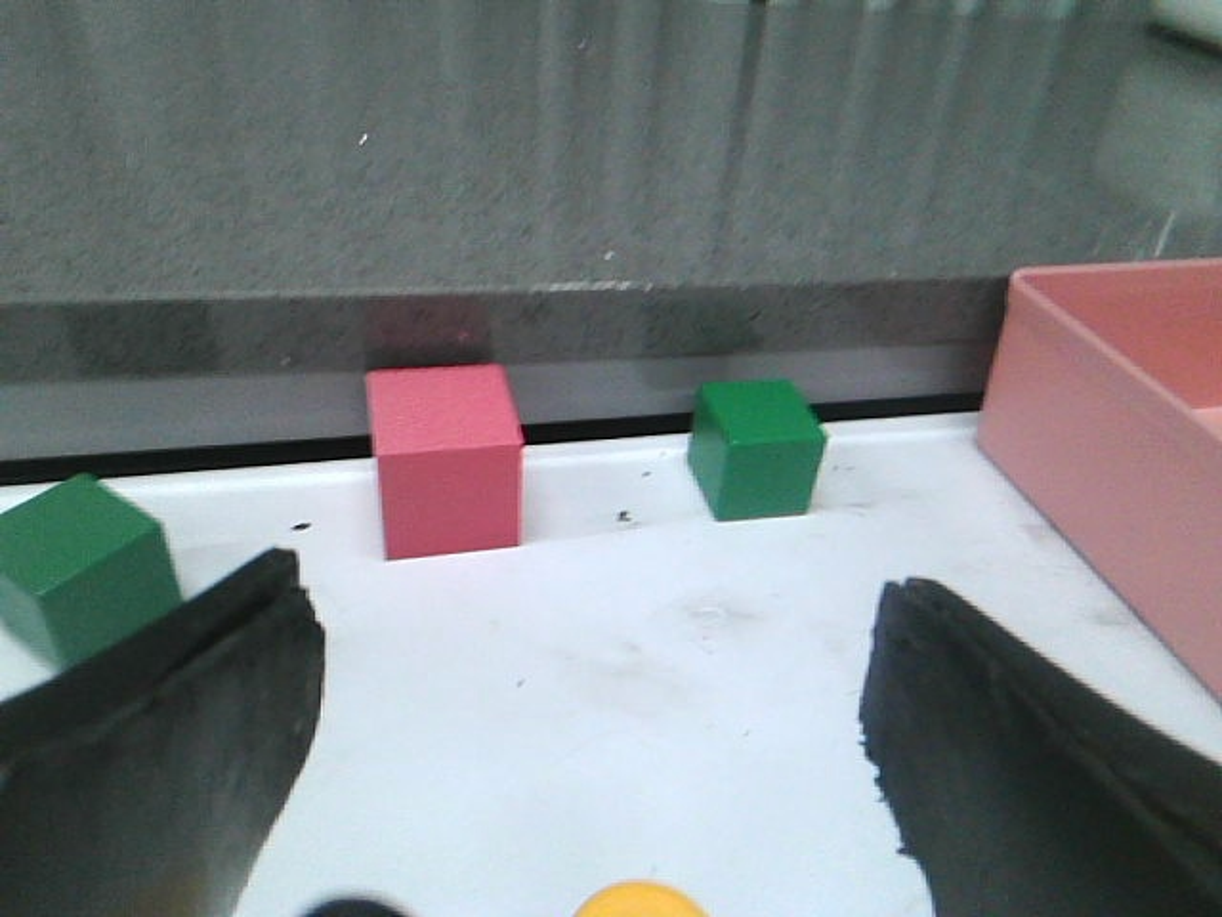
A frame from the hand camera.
When shrinking the frame from the right edge only, which survives the crop longest, the green cube @ (757, 434) or the pink cube @ (443, 421)?
a. the green cube
b. the pink cube
=> b
If this photo were mirrored by mistake, on which side of the green cube @ (757, 434) would the pink cube @ (443, 421) appear, left or right?
a. right
b. left
=> a
If the pink bin @ (1100, 419) gets towed away from the middle of the image, which side goes first, left or right?
a. right
b. left
=> a
